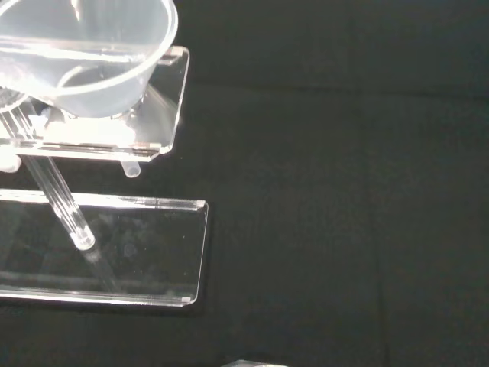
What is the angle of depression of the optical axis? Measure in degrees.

around 55°

